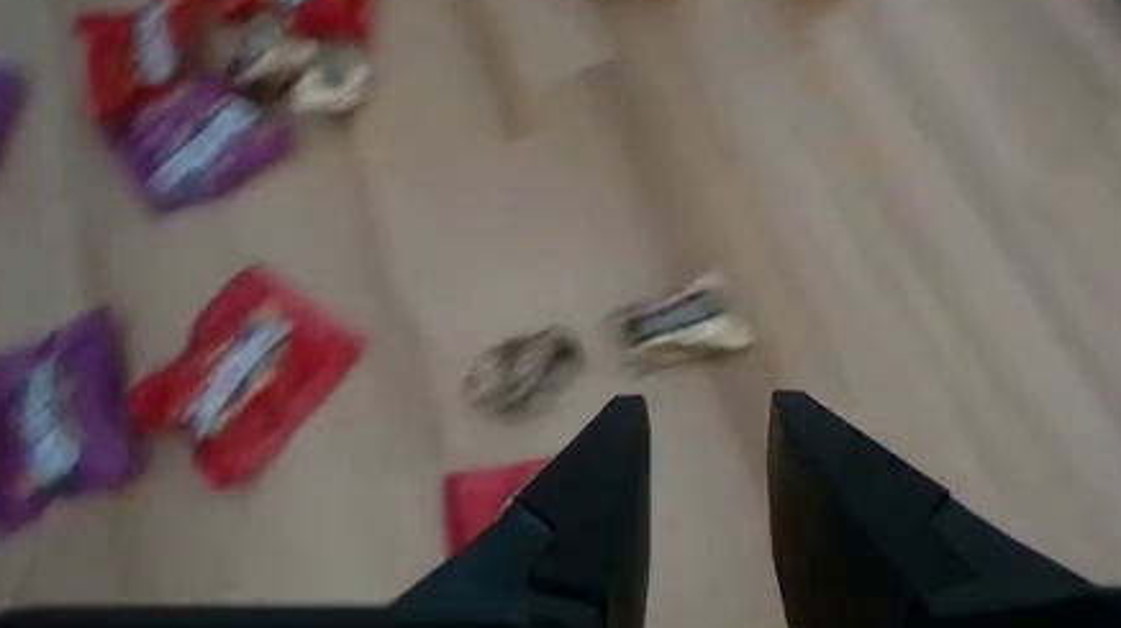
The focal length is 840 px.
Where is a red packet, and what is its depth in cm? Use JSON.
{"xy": [268, 357], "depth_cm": 35.3}
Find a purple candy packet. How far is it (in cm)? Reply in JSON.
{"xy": [198, 142], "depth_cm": 39.4}
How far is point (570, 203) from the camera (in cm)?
38.6
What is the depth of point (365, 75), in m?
0.413
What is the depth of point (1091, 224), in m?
0.367
